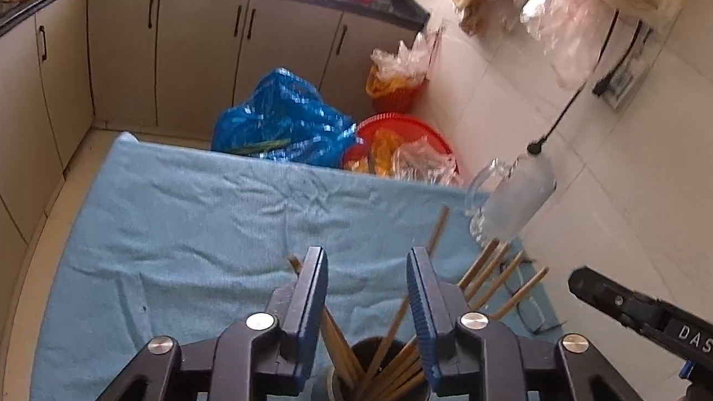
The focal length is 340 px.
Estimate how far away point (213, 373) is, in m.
0.060
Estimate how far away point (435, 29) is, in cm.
121.1
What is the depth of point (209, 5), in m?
1.068
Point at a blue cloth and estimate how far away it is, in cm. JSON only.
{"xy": [179, 243], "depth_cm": 35.1}
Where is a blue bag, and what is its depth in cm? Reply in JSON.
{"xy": [283, 122], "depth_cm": 81.5}
